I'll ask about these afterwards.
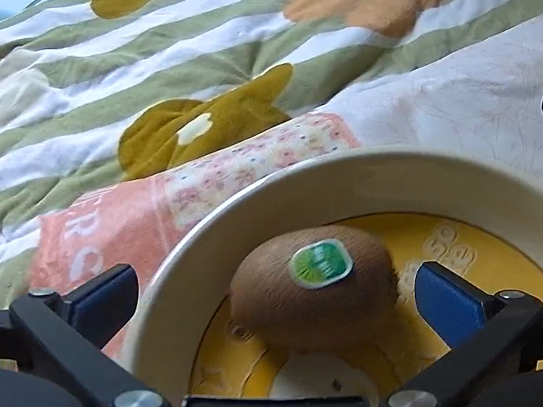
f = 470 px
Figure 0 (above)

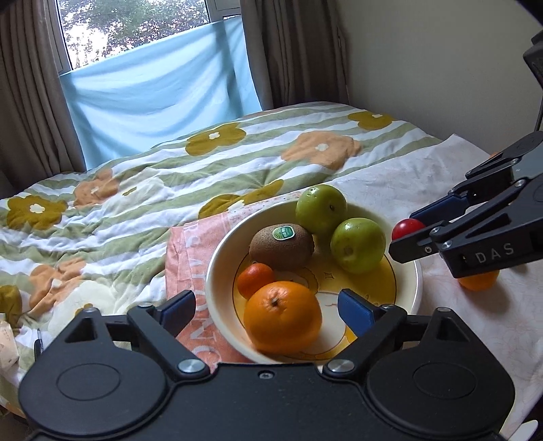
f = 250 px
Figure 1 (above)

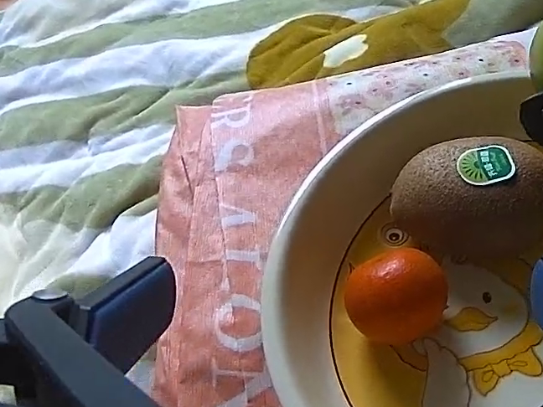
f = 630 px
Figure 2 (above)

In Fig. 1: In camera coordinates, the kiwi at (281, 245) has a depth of 24 centimetres.
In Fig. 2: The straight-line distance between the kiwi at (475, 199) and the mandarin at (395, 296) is 5 centimetres.
